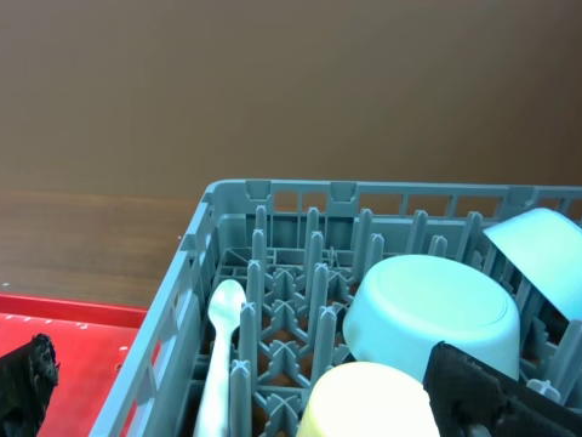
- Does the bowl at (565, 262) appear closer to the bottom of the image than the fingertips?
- No.
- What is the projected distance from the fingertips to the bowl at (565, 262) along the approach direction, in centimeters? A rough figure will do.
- About 17 centimeters.
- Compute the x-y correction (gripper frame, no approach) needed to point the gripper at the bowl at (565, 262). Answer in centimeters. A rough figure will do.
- Right by 23 centimeters, then down by 7 centimeters.
